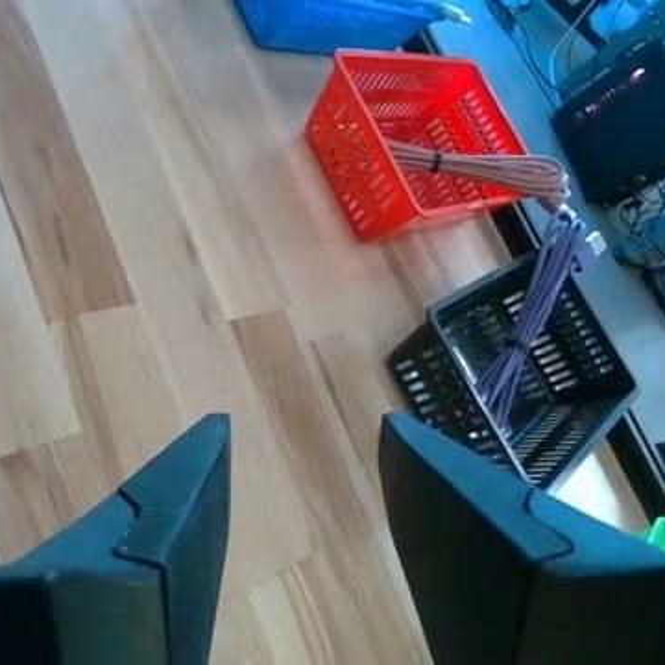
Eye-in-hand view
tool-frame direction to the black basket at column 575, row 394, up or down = down
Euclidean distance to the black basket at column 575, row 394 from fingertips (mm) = 361
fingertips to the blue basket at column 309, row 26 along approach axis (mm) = 344
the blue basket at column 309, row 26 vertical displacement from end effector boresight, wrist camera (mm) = 107 up
